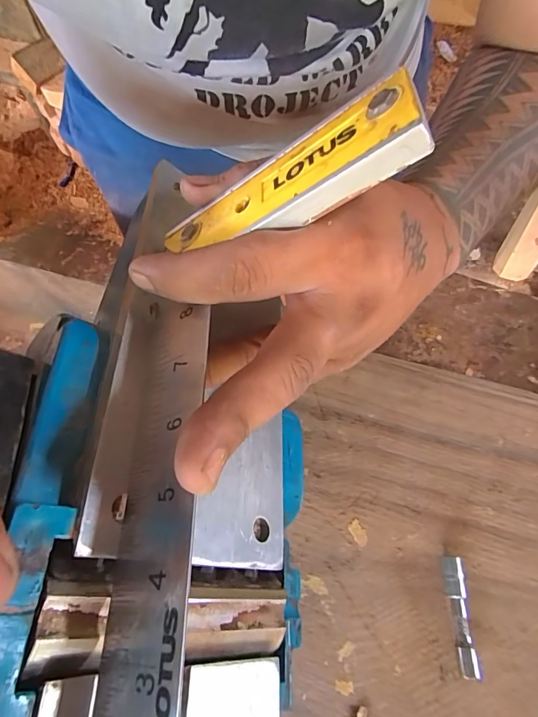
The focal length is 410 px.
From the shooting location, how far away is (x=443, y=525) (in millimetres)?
273

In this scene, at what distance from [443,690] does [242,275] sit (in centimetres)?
25.7

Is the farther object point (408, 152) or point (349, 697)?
point (349, 697)

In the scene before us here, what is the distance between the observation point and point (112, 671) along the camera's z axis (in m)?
0.12

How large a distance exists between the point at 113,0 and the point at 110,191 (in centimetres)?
29.1

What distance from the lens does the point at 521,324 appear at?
1082 mm

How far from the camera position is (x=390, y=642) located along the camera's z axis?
245mm

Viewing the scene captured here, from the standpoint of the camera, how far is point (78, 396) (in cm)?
16.4

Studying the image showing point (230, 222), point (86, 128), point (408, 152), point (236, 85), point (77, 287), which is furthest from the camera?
point (86, 128)

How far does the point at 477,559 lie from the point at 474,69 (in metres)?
0.34

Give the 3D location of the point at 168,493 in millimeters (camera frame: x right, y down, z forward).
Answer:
(-34, 46, 138)

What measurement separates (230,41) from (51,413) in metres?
0.23

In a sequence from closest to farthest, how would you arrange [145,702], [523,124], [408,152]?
[145,702] < [408,152] < [523,124]

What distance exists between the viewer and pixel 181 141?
357 mm

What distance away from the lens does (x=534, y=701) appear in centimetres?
22.7

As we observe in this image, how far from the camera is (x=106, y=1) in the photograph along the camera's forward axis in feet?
0.67

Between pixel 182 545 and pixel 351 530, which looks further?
pixel 351 530

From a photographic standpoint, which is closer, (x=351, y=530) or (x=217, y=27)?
(x=217, y=27)

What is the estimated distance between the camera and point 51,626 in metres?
0.12

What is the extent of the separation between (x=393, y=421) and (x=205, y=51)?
0.894ft

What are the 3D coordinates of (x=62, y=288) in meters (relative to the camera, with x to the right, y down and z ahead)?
(-0.197, -0.067, 0.390)

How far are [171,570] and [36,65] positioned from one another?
1.71 m

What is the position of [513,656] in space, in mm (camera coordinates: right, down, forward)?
(141, 172, 236)
